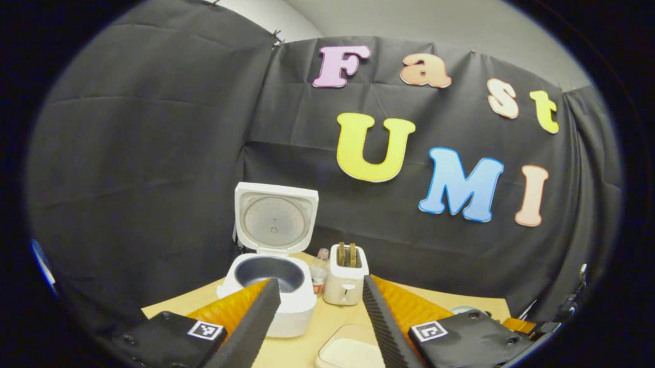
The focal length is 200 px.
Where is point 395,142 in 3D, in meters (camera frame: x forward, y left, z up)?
(0.842, -0.305, 0.210)

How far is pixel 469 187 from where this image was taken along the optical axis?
725mm

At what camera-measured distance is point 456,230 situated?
0.762 m

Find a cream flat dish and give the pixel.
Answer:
[353, 359]

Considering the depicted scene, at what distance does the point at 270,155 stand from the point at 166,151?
0.576m

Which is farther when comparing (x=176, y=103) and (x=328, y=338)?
(x=176, y=103)

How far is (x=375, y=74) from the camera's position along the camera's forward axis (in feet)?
2.848

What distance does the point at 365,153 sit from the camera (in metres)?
0.910

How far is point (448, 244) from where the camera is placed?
0.778 meters

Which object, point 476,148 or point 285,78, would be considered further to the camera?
point 285,78

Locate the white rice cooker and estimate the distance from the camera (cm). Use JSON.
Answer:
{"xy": [294, 316], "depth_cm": 37.0}

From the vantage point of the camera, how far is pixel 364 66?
88.7cm

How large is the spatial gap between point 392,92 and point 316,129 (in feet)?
1.456

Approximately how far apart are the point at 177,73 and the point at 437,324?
1.123 meters

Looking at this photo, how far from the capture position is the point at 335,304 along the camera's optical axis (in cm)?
61.3

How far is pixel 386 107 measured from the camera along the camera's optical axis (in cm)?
85.7

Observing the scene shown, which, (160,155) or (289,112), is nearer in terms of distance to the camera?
(160,155)

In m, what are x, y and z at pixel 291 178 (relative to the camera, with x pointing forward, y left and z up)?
(1.049, 0.190, 0.033)

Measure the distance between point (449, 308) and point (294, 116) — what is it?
132.1 cm

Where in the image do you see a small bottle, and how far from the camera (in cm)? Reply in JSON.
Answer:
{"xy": [319, 269], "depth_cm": 63.1}
